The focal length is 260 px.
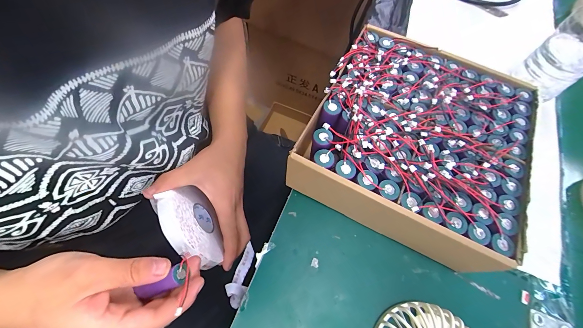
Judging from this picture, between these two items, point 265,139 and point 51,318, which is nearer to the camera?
point 51,318

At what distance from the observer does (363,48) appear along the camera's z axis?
283 mm

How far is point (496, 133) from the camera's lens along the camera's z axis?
9.58 inches

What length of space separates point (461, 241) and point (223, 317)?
397mm

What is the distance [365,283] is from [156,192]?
23.5 cm

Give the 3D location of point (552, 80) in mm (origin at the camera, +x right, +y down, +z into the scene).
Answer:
(297, -95, 300)

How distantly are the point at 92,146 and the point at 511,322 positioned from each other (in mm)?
391

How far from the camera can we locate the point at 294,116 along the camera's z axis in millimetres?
1198

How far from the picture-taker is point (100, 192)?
273mm

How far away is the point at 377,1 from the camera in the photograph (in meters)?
0.427

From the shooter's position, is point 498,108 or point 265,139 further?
point 265,139

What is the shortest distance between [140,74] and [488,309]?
0.380m

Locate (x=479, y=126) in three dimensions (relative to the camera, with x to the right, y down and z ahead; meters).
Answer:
(0.175, -0.035, 0.245)

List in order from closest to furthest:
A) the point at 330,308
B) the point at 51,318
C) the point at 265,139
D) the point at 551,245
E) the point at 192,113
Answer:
1. the point at 51,318
2. the point at 330,308
3. the point at 551,245
4. the point at 192,113
5. the point at 265,139

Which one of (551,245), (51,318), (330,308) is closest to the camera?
(51,318)

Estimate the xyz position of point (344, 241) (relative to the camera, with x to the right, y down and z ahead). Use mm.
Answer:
(53, 78, 266)

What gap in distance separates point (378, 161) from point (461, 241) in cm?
8.4

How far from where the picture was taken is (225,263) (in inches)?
12.64

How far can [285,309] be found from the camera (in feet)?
0.778

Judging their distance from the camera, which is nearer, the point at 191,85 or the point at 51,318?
the point at 51,318

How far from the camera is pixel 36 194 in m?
0.221

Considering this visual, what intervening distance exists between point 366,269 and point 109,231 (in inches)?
12.03

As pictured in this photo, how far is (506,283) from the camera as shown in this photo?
9.72 inches
